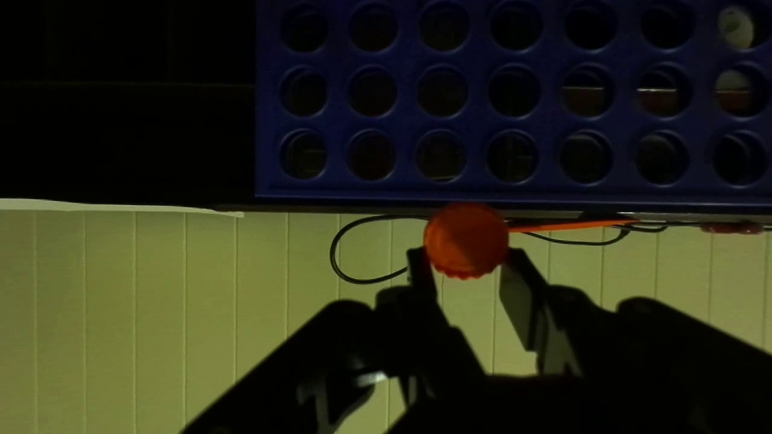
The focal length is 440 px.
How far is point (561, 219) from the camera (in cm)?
41.8
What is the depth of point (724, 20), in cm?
20.9
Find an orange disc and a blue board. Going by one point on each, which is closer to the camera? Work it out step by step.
Orange disc: pixel (465, 234), depth ≈ 16.0 cm
Blue board: pixel (567, 104), depth ≈ 21.8 cm
Compare the depths: 16.0 < 21.8
Answer: orange disc
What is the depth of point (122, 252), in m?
0.720
